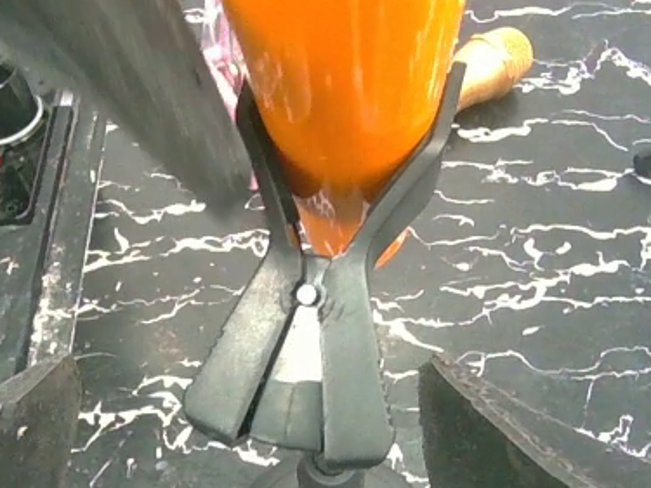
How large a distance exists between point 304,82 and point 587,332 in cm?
37.4

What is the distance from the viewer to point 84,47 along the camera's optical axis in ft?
0.300

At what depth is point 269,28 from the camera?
0.092m

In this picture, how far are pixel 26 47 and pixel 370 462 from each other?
0.291 feet

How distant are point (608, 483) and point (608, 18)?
60.6cm

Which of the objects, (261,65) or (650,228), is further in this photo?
(650,228)

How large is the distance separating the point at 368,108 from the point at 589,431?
342mm

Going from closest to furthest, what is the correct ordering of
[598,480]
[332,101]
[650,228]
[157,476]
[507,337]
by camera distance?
1. [598,480]
2. [332,101]
3. [157,476]
4. [507,337]
5. [650,228]

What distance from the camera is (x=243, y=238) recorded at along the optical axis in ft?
1.556

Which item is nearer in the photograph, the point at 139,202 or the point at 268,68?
the point at 268,68

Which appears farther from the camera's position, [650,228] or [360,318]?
[650,228]

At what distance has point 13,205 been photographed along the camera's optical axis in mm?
490

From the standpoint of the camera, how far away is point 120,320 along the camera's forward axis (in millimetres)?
435

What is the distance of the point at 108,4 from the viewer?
79mm

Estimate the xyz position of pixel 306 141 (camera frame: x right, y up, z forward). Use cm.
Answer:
(-0.3, 1.7, 11.5)

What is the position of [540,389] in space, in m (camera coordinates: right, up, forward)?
(0.124, -0.085, 0.406)

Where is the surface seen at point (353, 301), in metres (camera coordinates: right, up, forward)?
(0.005, -0.010, 0.123)

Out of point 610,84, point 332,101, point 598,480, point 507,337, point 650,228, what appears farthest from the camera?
point 610,84

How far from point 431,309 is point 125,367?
0.196 meters

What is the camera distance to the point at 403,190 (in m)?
0.124

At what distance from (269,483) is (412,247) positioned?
185mm

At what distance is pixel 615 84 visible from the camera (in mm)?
559

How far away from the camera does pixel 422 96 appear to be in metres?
0.109
